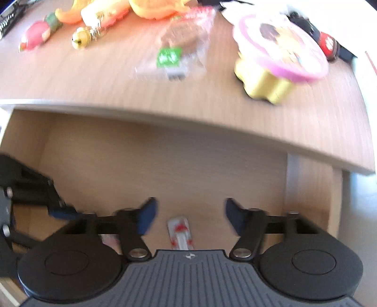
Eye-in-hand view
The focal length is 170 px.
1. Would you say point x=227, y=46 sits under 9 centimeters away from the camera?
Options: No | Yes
No
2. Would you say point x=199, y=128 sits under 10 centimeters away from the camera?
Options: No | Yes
No
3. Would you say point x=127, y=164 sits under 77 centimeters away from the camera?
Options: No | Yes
Yes
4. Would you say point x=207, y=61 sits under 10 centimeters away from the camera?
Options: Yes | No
No
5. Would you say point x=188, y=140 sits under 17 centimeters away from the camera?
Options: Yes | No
No
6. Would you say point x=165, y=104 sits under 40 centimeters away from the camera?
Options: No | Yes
Yes
